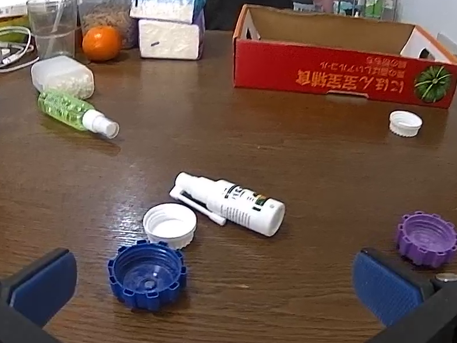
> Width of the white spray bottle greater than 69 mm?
Nope
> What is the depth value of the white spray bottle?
Approx. 350 mm
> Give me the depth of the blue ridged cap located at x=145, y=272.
Approx. 301 mm
